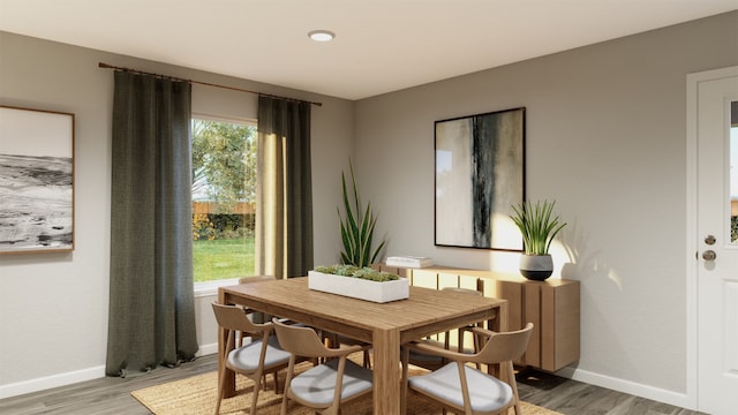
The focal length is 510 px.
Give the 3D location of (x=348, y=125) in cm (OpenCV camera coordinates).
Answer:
(-23, -93, 568)

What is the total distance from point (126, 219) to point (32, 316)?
3.00 feet

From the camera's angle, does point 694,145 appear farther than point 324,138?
No

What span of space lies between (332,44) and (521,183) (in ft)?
6.13

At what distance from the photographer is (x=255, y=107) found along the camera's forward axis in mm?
4840

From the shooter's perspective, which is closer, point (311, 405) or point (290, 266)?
point (311, 405)

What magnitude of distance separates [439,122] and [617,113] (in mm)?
1616

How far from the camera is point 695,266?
3246 millimetres

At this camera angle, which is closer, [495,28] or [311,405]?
[311,405]

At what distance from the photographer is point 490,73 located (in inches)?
172

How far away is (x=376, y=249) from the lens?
5449 millimetres

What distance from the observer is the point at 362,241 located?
530 centimetres

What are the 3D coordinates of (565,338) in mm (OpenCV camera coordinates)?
(1419, 944, 3650)

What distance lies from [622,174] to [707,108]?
0.65 m

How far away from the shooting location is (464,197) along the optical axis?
181 inches

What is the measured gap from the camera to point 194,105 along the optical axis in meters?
4.43

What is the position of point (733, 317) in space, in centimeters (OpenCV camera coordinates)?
(223, 67, 309)

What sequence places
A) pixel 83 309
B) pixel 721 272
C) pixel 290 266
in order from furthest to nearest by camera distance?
pixel 290 266
pixel 83 309
pixel 721 272

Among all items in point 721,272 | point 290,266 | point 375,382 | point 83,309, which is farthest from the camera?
point 290,266

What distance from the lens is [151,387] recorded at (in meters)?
3.62

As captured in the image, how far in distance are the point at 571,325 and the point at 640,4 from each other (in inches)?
86.2

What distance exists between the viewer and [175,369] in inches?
161

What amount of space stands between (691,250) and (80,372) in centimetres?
439
